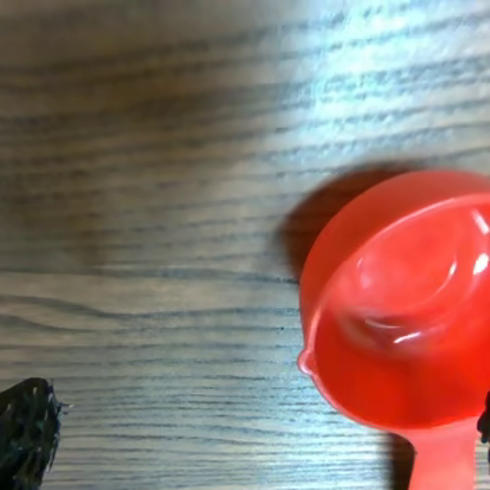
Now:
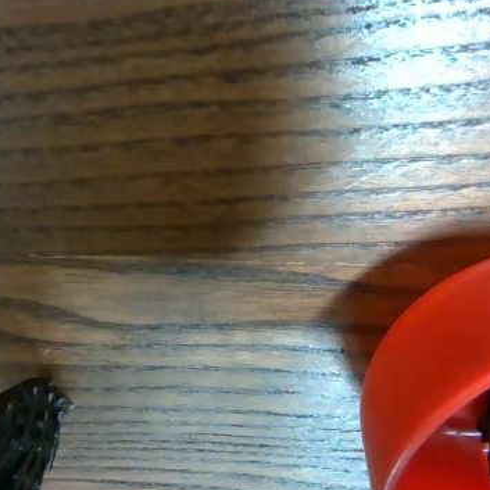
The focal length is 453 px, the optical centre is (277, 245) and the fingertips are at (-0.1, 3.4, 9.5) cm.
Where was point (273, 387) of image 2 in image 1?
[234, 357]
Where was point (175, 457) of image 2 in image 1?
[163, 414]
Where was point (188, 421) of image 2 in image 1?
[171, 385]
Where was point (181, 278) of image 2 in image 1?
[163, 280]
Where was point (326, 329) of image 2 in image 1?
[271, 313]
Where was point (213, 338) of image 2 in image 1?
[188, 322]
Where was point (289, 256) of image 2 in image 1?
[240, 261]
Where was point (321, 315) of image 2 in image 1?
[266, 303]
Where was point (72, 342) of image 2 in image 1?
[86, 329]
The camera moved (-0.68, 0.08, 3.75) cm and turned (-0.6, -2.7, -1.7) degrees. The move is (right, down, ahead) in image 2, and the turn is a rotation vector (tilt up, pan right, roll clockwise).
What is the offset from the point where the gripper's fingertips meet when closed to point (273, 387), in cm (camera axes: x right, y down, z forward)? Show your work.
Match in image 1: (234, 357)
Lens distortion: small
With the camera's turn undone = (234, 357) rotated by (0.6, 2.7, 1.7) degrees = (252, 351)
Shift in y = 351 − 387 = -36 px
Pixels from centre = 351 − 245 = 106 px
Depth = (focal length × move down − pixels from centre × move ahead) / shift = (453 × 0.08 − 106 × 3.75) / (-36) = (36.24 − 397.5) / (-36) = -361.26 / (-36) = 10.0 cm
Right of the camera = (x − centre x) × depth / focal length = (273 − 277) × 10.0 / 453 = -0.1 cm
Down from the camera = (y − centre y) × depth / focal length = (387 − 245) × 10.0 / 453 = 3.1 cm
From the fingertips = (right, down, depth) − fingertips = (-0.1, 3.1, 10.0) − (-0.1, 3.4, 9.5) = (0.0, -0.3, 0.5) cm
Between the fingers? maybe
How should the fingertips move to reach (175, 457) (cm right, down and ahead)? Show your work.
Match in image 1: (163, 414)
Lens distortion: small
With the camera's turn undone = (163, 414) rotated by (0.6, 2.7, 1.7) degrees = (181, 404)
Shift in y = 404 − 457 = -53 px
Pixels from centre = 404 − 245 = 159 px
Depth = (focal length × move down − pixels from centre × move ahead) / shift = (453 × 0.08 − 159 × 3.75) / (-53) = (36.24 − 596.25) / (-53) = -560.01 / (-53) = 10.6 cm
Right of the camera = (x − centre x) × depth / focal length = (175 − 277) × 10.6 / 453 = -2.4 cm
Down from the camera = (y − centre y) × depth / focal length = (457 − 245) × 10.6 / 453 = 5.0 cm
From the fingertips = (right, down, depth) − fingertips = (-2.4, 5.0, 10.6) − (-0.1, 3.4, 9.5) = (-2.3, 1.6, 1.1) cm
Between the fingers? no
